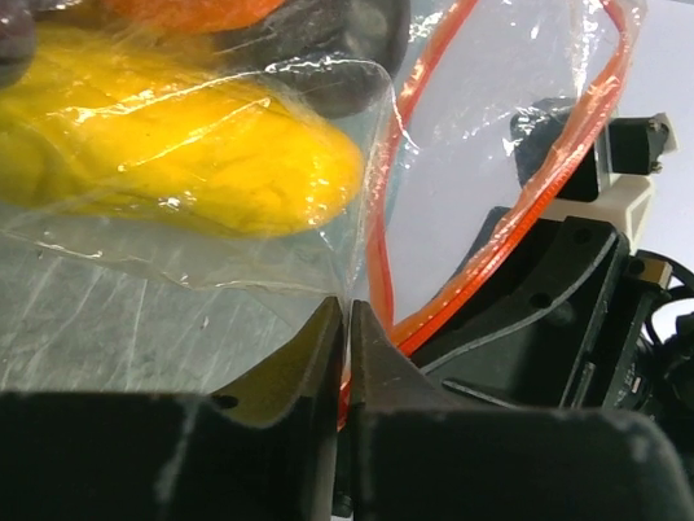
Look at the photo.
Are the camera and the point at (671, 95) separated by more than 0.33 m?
yes
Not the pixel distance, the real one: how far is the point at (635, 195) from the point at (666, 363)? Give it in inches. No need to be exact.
3 in
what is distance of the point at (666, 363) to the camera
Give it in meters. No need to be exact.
0.23 m
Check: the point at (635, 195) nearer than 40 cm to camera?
yes
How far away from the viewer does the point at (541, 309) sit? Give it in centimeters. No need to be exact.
18 cm
